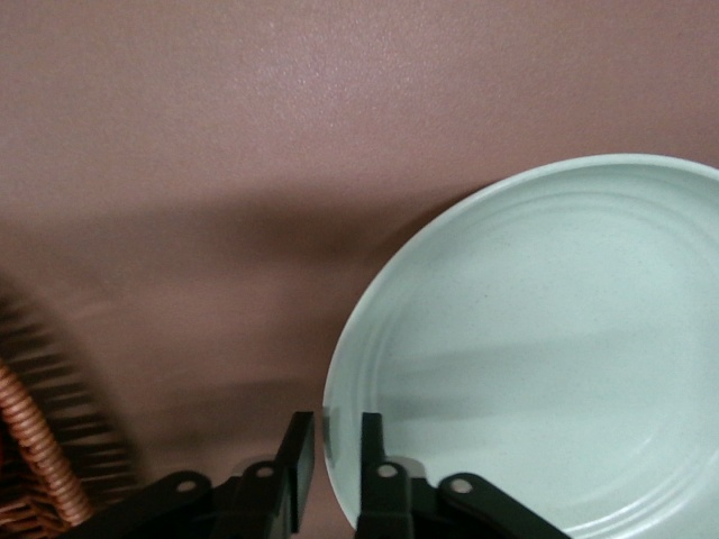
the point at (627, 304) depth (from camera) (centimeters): 17.6
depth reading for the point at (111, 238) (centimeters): 16.2
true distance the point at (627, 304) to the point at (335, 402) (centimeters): 12.4
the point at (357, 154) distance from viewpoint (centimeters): 15.9
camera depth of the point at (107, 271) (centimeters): 16.6
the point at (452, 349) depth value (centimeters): 17.8
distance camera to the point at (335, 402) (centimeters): 16.0
